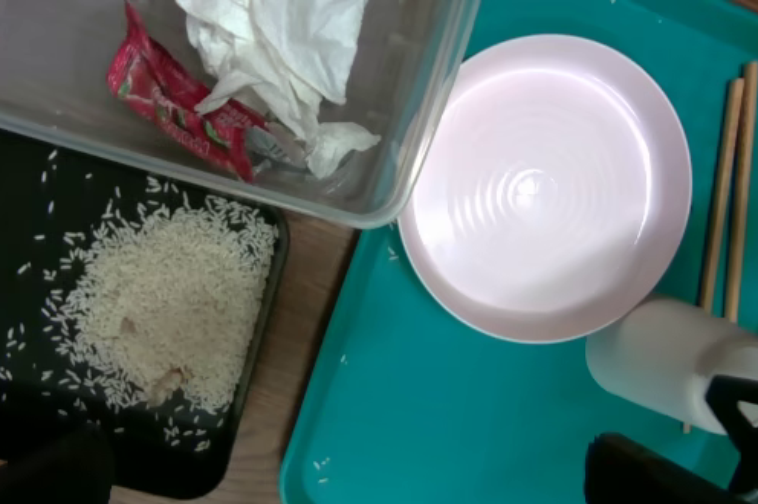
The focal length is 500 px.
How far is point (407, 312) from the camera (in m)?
0.33
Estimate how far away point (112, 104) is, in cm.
29.4
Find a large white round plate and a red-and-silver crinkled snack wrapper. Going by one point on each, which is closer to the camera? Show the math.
Large white round plate: pixel (544, 214), depth ≈ 32.1 cm
Red-and-silver crinkled snack wrapper: pixel (152, 83), depth ≈ 24.8 cm
Comparison: 24.8 < 32.1
Closer: red-and-silver crinkled snack wrapper
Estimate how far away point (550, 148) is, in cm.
31.6
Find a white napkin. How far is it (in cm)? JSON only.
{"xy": [277, 45], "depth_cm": 24.8}
